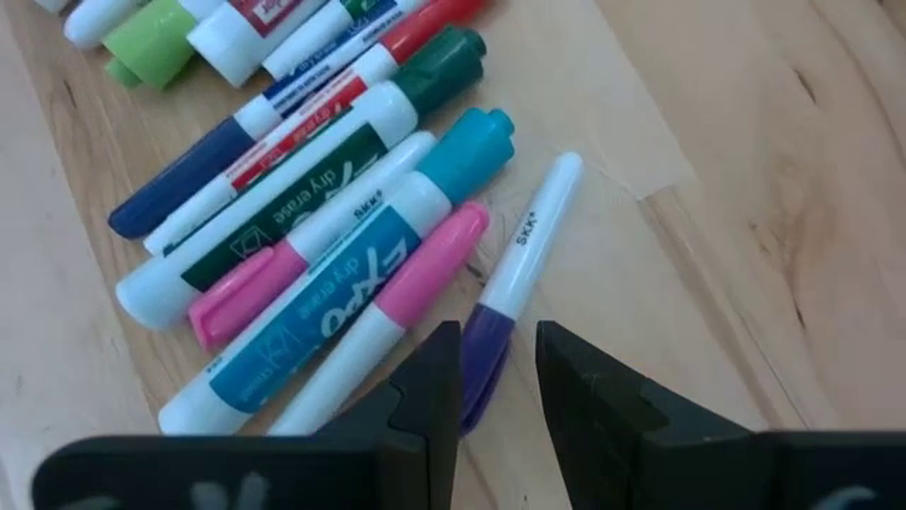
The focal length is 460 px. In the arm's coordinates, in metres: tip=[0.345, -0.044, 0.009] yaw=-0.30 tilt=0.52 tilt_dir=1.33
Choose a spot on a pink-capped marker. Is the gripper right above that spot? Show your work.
Pink-capped marker: pixel (394, 312)
Going straight down, the gripper lands at: (496, 334)
Error right in the picture: about -0.027 m
Error up in the picture: about 0.005 m
Picture right, in the arm's axes = (cos(yaw), sin(yaw)) = (cos(-0.30), sin(-0.30)) = (0.955, -0.296)
Picture up, in the arm's axes = (-sin(yaw), cos(yaw)) = (0.296, 0.955)
Move = error right * picture right + error up * picture up = -0.027 * (0.955, -0.296) + 0.005 * (0.296, 0.955) = (-0.024, 0.013) m
New position = tip + move = (0.345, -0.044) + (-0.024, 0.013) = (0.321, -0.031) m
Distance to move = sqrt((-0.024)^2 + 0.013^2) = 0.027 m
Lined up (within 0.02 m)? 0.027 >= 0.02, so no
